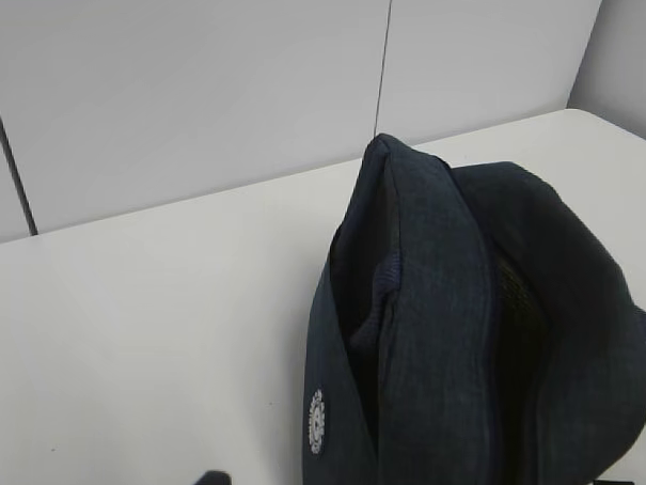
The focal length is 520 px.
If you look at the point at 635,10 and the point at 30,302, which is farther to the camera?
the point at 635,10

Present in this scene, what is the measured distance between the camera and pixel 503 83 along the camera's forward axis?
0.726 meters

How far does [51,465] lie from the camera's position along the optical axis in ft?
1.102

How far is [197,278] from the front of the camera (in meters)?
0.455

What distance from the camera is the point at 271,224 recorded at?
51.4 cm

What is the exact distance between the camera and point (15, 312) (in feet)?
1.381

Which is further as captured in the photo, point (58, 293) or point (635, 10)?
point (635, 10)

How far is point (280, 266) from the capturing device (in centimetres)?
47.2

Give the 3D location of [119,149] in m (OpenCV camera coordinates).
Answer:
(-0.197, -0.090, 0.508)

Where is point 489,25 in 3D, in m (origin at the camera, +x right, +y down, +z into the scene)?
(0.206, -0.269, 0.648)

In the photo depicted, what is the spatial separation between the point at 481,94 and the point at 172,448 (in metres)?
0.587

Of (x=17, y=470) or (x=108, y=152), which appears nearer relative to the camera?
(x=17, y=470)

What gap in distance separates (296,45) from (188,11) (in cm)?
11.7

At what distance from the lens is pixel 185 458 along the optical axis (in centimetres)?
34.2

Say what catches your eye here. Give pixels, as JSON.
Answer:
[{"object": "bag", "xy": [463, 312]}]

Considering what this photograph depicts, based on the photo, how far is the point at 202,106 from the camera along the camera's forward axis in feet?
1.721

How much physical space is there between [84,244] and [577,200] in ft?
1.668

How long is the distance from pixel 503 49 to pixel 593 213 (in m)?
0.257
